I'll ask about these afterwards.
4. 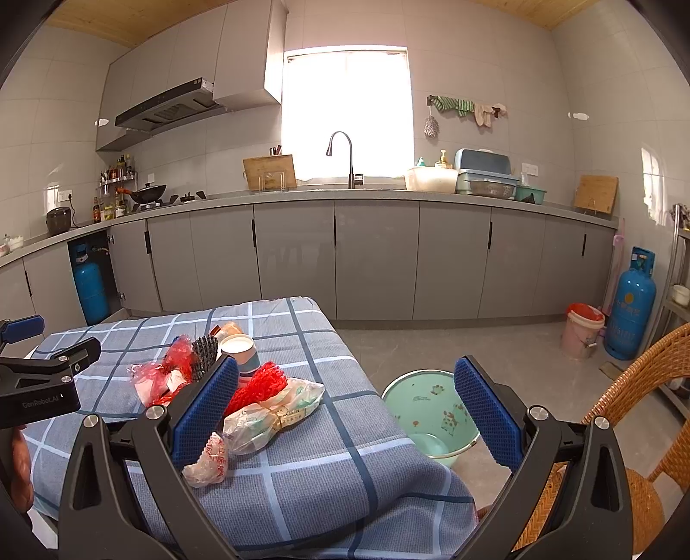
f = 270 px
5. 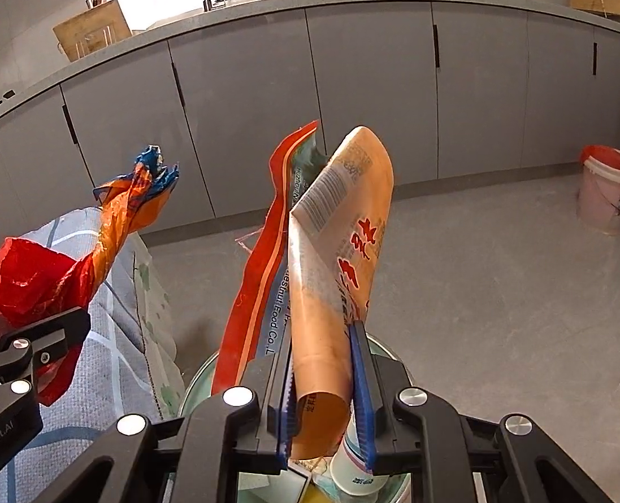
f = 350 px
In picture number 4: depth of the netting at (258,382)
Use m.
0.31
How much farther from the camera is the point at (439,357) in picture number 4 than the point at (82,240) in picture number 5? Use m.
0.86
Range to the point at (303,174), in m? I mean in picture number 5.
0.16
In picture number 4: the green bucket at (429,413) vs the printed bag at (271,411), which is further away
green bucket
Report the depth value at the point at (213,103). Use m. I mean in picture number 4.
1.48
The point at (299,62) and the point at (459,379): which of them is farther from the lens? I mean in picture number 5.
point at (299,62)
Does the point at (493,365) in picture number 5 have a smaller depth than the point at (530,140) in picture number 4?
yes
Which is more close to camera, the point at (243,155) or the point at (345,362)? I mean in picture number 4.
point at (345,362)
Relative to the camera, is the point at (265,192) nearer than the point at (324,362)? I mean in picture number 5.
no
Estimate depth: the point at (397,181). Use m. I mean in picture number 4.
1.73
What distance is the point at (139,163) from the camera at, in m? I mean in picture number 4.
1.72
